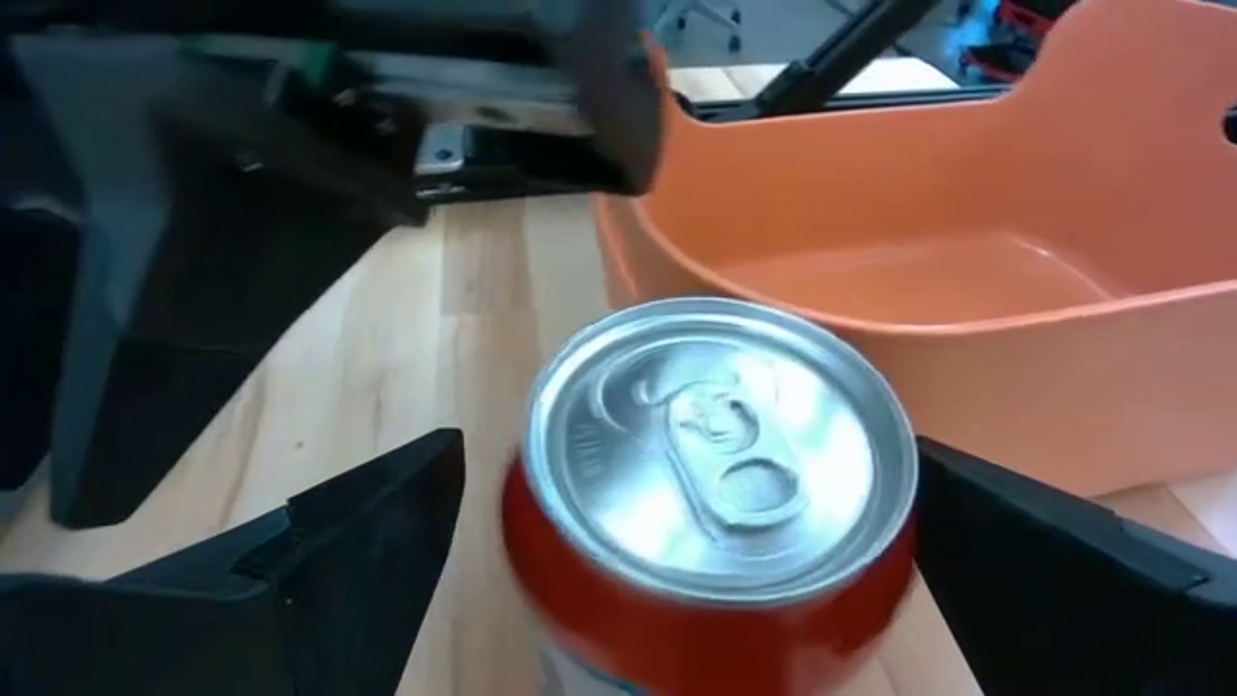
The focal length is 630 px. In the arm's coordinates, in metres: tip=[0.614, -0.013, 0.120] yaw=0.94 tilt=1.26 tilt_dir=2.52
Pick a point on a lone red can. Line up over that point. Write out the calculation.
Lone red can: pixel (716, 482)
Going straight down, the gripper lands at: (682, 463)
Error right in the picture ≈ 0.003 m
Error up in the picture ≈ -0.019 m
Picture right, in the arm's axes = (cos(yaw), sin(yaw)) = (cos(0.94), sin(0.94)) = (0.590, 0.808)
Picture up, in the arm's axes = (-sin(yaw), cos(yaw)) = (-0.808, 0.590)
Move = error right × picture right + error up × picture up = 0.003 × (0.590, 0.808) + (-0.019) × (-0.808, 0.590) = (0.017, -0.009) m
New position = tip + move = (0.614, -0.013) + (0.017, -0.009) = (0.631, -0.022) m
Length of the move = √(0.017² + (-0.009)²) = 0.019 m
Lined up before the move (within 0.02 m)? 0.019 < 0.02, so yes
